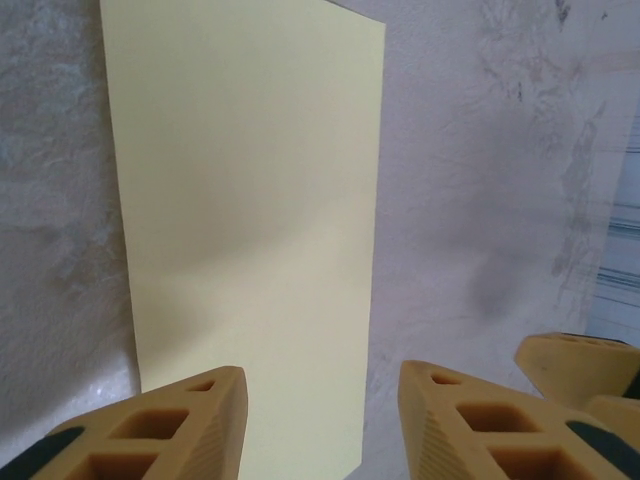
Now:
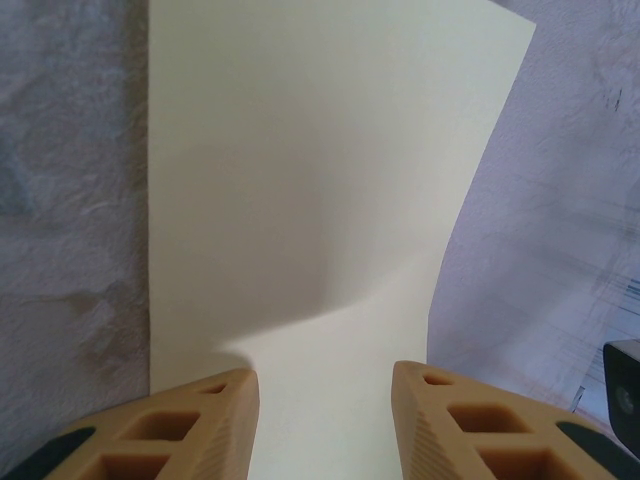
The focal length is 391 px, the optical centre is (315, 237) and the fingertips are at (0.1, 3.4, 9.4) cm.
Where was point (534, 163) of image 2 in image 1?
[445, 144]
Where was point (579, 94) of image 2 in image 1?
[475, 86]
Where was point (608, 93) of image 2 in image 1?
[506, 85]
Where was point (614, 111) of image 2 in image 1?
[519, 101]
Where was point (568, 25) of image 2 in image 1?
[443, 30]
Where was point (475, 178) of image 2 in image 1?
[382, 154]
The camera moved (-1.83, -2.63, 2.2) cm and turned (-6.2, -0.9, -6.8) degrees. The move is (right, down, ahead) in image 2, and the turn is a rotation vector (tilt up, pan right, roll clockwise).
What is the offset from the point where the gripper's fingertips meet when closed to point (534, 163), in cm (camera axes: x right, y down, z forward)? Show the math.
Match in image 1: (445, 144)
Lens distortion: small
Corrected for the turn = (445, 144) rotated by (6.2, 0.9, 6.8) degrees = (469, 115)
Parallax in x = 469 - 534 = -65 px
Pixels from centre = 469 - 315 = 154 px
Depth = (focal length × move right - pixels from centre × move ahead) / parallax = (391 × (-1.83) - 154 × 2.2) / (-65) = (-715.53 - 338.8) / (-65) = -1054.33 / (-65) = 16.2 cm
Right of the camera = (x - centre x) × depth / focal length = (534 - 315) × 16.2 / 391 = 9.1 cm
Down from the camera = (y - centre y) × depth / focal length = (163 - 237) × 16.2 / 391 = -3.1 cm
From the fingertips = (right, down, depth) - fingertips = (9.1, -3.1, 16.2) - (0.1, 3.4, 9.4) = (9.0, -6.5, 6.8) cm
Is that point where the fingertips would close? no
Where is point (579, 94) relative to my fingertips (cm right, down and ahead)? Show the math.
Match in image 1: (475, 86)
Lens distortion: small
Corrected for the turn = (475, 86) rotated by (6.2, 0.9, 6.8) degrees = (510, 56)
Parallax in x = 510 - 579 = -69 px
Pixels from centre = 510 - 315 = 195 px
Depth = (focal length × move right - pixels from centre × move ahead) / parallax = (391 × (-1.83) - 195 × 2.2) / (-69) = (-715.53 - 429) / (-69) = -1144.53 / (-69) = 16.6 cm
Right of the camera ≈ 11.4 cm
Down from the camera ≈ -6.1 cm
From the fingertips = (right, down, depth) - fingertips = (11.4, -6.1, 16.6) - (0.1, 3.4, 9.4) = (11.3, -9.5, 7.2) cm
Is that point where the fingertips would close? no
